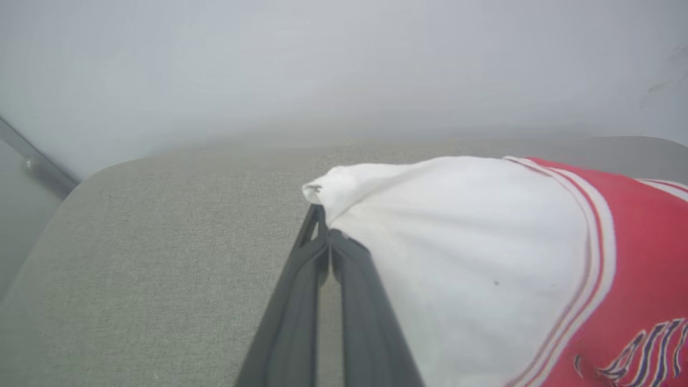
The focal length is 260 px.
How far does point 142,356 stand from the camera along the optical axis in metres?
0.225

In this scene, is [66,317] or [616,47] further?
[616,47]

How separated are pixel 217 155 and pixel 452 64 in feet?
1.418

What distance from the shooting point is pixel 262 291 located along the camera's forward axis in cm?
26.3

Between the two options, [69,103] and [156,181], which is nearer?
[156,181]

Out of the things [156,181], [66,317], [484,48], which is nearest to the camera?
[66,317]

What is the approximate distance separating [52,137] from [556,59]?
1013 mm

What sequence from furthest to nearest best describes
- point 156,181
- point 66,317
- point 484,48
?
point 484,48 > point 156,181 > point 66,317

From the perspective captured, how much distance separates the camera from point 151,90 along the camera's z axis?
45.4 centimetres

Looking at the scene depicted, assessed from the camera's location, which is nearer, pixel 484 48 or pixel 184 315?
pixel 184 315

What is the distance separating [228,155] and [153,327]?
0.794ft

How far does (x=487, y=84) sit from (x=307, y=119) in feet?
1.188

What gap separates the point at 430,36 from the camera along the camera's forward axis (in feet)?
1.403

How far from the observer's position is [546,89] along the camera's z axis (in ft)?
1.731

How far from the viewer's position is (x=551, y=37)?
44.5 cm

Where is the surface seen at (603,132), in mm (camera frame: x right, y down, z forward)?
(671, -137, 639)

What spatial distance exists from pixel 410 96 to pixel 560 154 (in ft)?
0.901

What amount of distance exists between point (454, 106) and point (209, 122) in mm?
497

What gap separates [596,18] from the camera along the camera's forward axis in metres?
0.423

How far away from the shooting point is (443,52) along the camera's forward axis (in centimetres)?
45.0

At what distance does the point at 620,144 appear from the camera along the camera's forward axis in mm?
464

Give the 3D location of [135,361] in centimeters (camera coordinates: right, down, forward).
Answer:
(-18.5, 15.7, 22.2)

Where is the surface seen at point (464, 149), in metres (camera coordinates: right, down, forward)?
(0.195, -0.059, 0.417)
